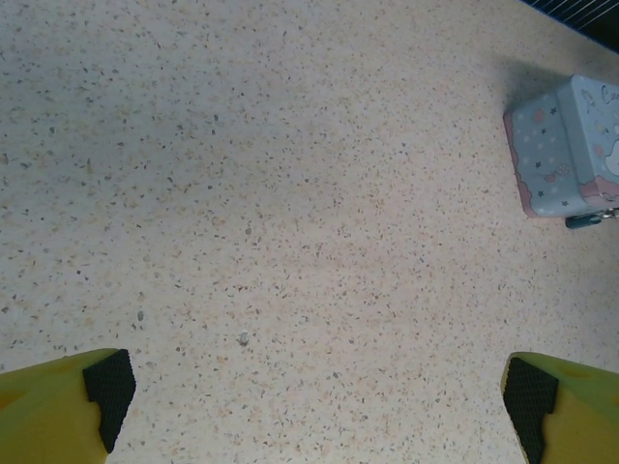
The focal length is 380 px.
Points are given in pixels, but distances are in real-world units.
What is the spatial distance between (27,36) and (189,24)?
10.0 cm

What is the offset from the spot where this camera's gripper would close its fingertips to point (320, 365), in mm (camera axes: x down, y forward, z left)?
(59, 169, -7)

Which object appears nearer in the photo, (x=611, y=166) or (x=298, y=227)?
(x=298, y=227)

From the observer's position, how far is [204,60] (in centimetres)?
27.1

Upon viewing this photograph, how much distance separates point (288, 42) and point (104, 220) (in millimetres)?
202

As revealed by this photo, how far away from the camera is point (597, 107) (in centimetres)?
36.5

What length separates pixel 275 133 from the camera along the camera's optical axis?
285 mm

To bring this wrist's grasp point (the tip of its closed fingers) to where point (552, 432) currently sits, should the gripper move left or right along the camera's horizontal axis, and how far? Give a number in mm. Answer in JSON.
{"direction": "right", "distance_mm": 48}

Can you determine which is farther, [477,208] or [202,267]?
[477,208]

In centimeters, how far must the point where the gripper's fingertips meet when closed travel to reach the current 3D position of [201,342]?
15.7

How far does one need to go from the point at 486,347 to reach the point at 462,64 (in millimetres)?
296

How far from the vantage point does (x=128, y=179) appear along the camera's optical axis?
0.231 meters

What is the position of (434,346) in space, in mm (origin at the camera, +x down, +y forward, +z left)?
(95, 310, -103)

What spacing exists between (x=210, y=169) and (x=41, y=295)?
12.2cm

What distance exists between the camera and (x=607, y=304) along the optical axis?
437 mm

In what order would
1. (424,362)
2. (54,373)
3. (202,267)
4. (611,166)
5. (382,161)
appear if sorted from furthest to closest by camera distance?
1. (611,166)
2. (382,161)
3. (424,362)
4. (202,267)
5. (54,373)

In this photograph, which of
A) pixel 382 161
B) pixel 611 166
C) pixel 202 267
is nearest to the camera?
pixel 202 267

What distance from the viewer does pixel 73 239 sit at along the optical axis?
0.211 meters

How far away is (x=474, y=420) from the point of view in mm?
312

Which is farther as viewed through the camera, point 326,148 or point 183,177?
point 326,148

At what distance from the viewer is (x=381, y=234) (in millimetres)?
309

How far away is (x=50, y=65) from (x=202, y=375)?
209 mm

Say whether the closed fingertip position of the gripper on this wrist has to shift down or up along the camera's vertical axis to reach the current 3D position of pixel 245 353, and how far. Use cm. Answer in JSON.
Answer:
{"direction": "down", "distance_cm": 4.4}

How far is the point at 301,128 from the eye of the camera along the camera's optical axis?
29.6cm

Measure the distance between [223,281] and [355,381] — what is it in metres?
0.120

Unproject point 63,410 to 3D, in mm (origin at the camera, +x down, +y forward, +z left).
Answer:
(34, 70, 47)

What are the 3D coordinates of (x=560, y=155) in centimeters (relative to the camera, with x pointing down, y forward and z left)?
(-7.5, 36.4, -24.5)
